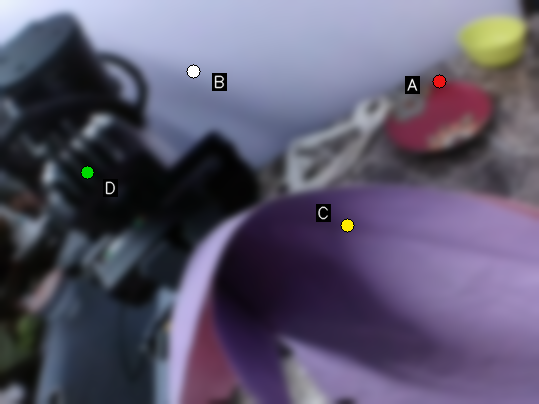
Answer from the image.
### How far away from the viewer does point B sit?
about 22.6in

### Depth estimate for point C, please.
about 3.5in

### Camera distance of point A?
about 19.9in

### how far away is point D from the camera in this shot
about 3.9in

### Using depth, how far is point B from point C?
about 21.7in

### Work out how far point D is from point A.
about 21.2in

